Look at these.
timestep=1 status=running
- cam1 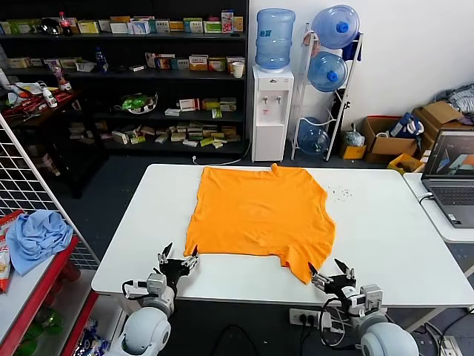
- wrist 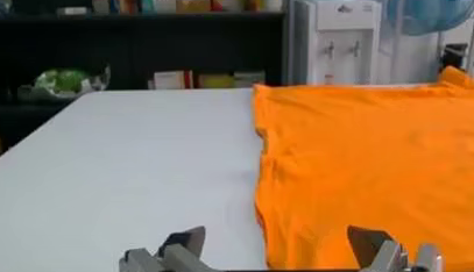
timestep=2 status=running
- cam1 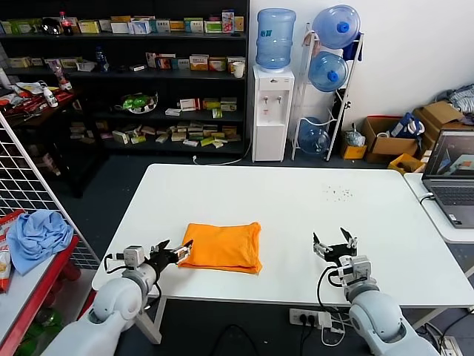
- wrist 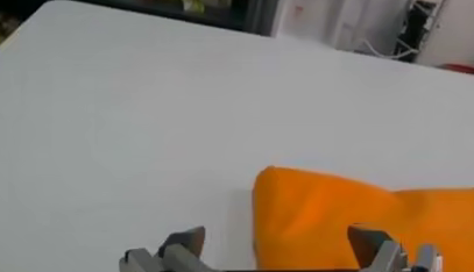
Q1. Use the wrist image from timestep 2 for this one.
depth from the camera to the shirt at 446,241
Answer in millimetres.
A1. 287 millimeters

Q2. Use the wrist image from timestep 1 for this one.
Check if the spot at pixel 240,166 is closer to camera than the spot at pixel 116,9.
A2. yes

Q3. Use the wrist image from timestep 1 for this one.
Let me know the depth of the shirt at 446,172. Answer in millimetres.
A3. 347 millimeters

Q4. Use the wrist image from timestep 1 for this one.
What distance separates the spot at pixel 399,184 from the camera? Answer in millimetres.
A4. 334 millimeters

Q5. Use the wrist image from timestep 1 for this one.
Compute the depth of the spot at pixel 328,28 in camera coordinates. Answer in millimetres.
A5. 1493 millimeters

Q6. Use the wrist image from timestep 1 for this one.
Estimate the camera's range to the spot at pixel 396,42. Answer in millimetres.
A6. 1575 millimeters

